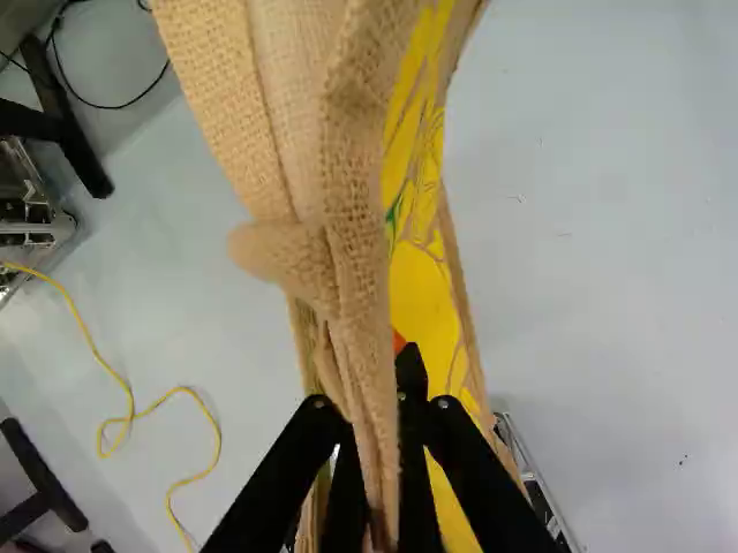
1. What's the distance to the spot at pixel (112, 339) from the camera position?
98.5 cm
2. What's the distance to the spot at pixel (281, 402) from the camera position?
94.7 cm
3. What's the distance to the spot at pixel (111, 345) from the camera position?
99.0 cm
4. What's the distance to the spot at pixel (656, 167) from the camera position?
69.2 cm
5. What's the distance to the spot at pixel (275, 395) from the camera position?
94.5 cm
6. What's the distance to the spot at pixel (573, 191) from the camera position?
72.6 cm
